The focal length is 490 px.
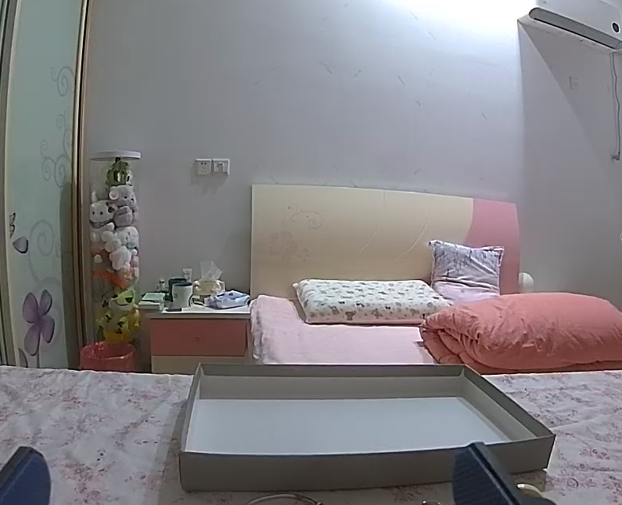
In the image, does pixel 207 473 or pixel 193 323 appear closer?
pixel 207 473

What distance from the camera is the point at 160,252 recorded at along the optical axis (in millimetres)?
2375

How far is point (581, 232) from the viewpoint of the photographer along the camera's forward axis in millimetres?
2759

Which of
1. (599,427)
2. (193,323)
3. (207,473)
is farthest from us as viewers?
(193,323)

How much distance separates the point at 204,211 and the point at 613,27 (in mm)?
2942

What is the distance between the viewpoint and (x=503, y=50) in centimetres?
259.0

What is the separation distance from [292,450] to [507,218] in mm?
2479

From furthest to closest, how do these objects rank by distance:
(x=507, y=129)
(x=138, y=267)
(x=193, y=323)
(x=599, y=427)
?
1. (x=507, y=129)
2. (x=138, y=267)
3. (x=193, y=323)
4. (x=599, y=427)

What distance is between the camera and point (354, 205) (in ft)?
8.056

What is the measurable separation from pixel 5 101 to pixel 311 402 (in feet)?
4.997

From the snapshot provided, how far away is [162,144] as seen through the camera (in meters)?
2.338

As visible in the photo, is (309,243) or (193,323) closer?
(193,323)

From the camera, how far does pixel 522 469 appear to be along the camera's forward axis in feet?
1.216

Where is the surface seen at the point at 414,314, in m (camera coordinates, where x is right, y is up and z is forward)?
(0.452, -0.259, 2.061)

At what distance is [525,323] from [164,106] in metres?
1.930

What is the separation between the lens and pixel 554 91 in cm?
266.7

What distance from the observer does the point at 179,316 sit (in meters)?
2.064

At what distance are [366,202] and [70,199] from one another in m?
1.482

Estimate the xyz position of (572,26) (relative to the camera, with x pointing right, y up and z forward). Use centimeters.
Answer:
(170.6, 149.6, 255.8)

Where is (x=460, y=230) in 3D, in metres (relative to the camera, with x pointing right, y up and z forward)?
(0.806, 0.135, 2.537)

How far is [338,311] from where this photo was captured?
79.69 inches

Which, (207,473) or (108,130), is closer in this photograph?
(207,473)

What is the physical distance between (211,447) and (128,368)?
1.790 meters
